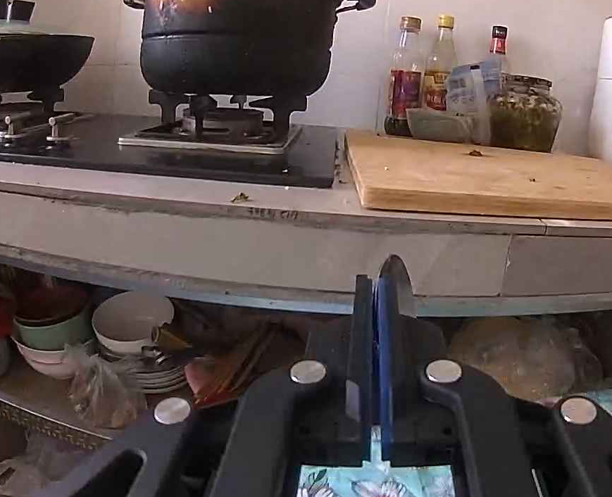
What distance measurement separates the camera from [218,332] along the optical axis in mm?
717

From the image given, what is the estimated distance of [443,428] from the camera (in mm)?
71

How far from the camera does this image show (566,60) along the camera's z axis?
30.04 inches

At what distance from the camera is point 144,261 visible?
1.182ft

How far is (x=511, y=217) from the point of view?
13.33 inches

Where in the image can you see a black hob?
(127, 150)

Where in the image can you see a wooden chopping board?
[514,178]

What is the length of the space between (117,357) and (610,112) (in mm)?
961

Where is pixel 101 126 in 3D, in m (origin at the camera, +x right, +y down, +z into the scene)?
(-0.343, -0.184, 0.636)

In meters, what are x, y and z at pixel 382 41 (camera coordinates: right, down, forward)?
(0.148, -0.417, 0.792)

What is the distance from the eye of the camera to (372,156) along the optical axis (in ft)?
1.535

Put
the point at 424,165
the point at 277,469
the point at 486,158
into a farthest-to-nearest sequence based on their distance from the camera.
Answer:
the point at 486,158 → the point at 424,165 → the point at 277,469

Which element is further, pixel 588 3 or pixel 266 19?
pixel 588 3

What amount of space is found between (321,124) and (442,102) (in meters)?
0.256

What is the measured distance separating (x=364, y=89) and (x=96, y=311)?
0.675 m

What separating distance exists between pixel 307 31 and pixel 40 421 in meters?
0.739

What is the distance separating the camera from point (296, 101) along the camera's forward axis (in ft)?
1.902

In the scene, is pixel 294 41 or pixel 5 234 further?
pixel 294 41

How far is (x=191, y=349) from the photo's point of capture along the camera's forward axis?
2.042 feet
